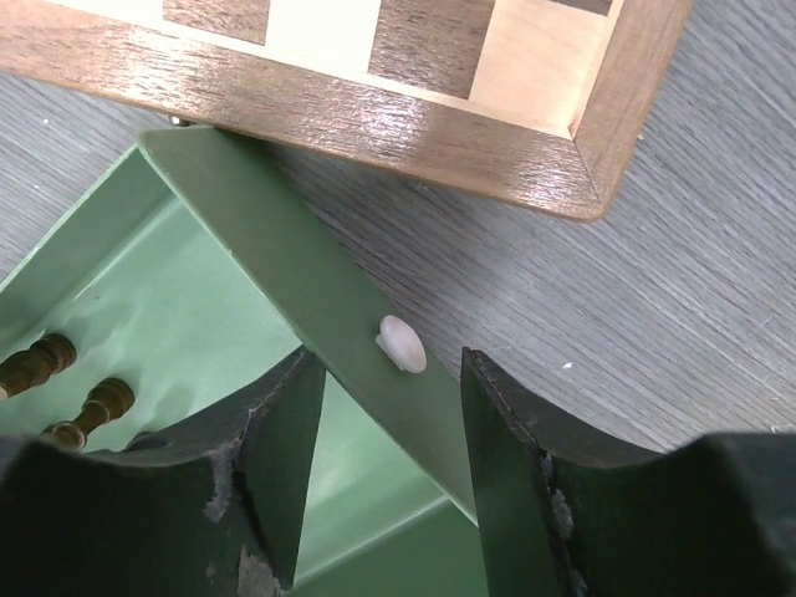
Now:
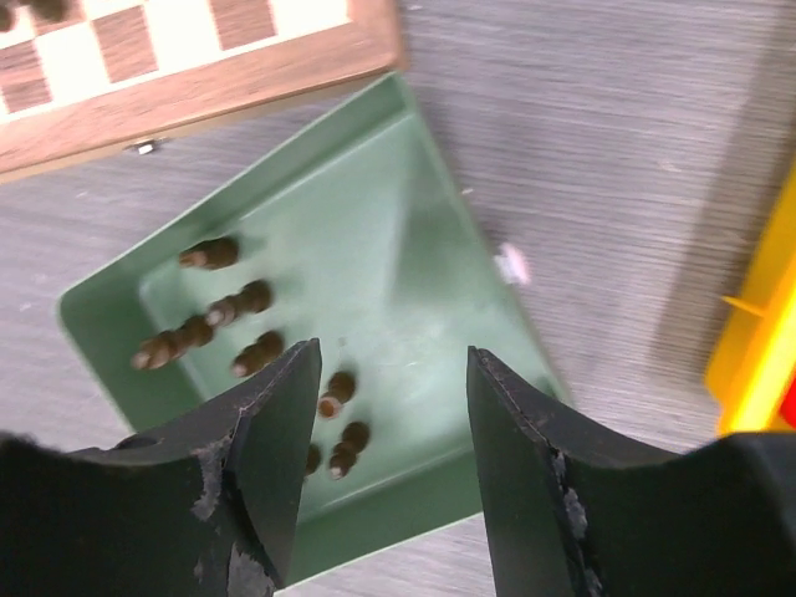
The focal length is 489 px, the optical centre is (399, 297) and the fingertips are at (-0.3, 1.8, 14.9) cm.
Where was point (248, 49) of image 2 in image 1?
[412, 93]
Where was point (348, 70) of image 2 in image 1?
[535, 198]
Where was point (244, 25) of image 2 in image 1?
[421, 56]
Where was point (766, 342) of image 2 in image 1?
out of view
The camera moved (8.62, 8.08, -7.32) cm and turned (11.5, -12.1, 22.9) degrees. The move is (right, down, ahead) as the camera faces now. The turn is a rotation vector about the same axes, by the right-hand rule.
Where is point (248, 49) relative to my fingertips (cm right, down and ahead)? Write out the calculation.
Match in image 1: (412, 93)
Lens distortion: small
With the camera's turn undone = (412, 93) rotated by (-11.5, 12.1, -22.9) degrees = (452, 187)
Parallax in x = 452 - 248 = 204 px
Pixels from centre = 452 - 399 = 53 px
Depth = (focal length * move right - pixels from centre * move ahead) / parallax = (489 * 8.62 - 53 * (-7.32)) / 204 = (4215.18 - (-387.96)) / 204 = 4603.14 / 204 = 22.6 cm
Right of the camera: about -7.1 cm
Down from the camera: about -11.6 cm
From the fingertips = (right, down, depth) - fingertips = (-7.1, -11.6, 22.6) - (-0.3, 1.8, 14.9) = (-6.8, -13.4, 7.7) cm
Would closing now pinch that exact spot? no
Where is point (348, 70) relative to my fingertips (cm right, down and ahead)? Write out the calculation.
Match in image 1: (535, 198)
Lens distortion: small
With the camera's turn undone = (535, 198) rotated by (-11.5, 12.1, -22.9) degrees = (612, 224)
Parallax in x = 612 - 348 = 264 px
Pixels from centre = 612 - 399 = 213 px
Depth = (focal length * move right - pixels from centre * move ahead) / parallax = (489 * 8.62 - 213 * (-7.32)) / 264 = (4215.18 - (-1559.16)) / 264 = 5774.34 / 264 = 21.9 cm
Right of the camera = (x - centre x) * depth / focal length = (348 - 399) * 21.9 / 489 = -2.3 cm
Down from the camera = (y - centre y) * depth / focal length = (70 - 297) * 21.9 / 489 = -10.2 cm
From the fingertips = (right, down, depth) - fingertips = (-2.3, -10.2, 21.9) - (-0.3, 1.8, 14.9) = (-2.0, -12.0, 7.0) cm
Would closing now pinch that exact spot? no
